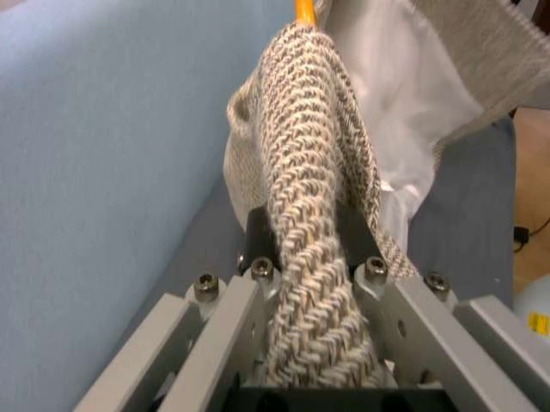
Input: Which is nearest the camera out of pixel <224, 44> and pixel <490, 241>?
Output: pixel <490, 241>
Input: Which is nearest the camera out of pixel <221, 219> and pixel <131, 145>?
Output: pixel <131, 145>
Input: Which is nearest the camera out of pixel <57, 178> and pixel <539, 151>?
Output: pixel <57, 178>
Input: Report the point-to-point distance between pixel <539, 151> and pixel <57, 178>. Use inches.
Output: 61.3 inches
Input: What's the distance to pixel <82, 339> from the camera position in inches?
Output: 18.5 inches
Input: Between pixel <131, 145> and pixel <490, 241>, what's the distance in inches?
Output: 25.8 inches
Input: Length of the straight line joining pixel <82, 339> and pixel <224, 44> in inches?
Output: 21.1 inches
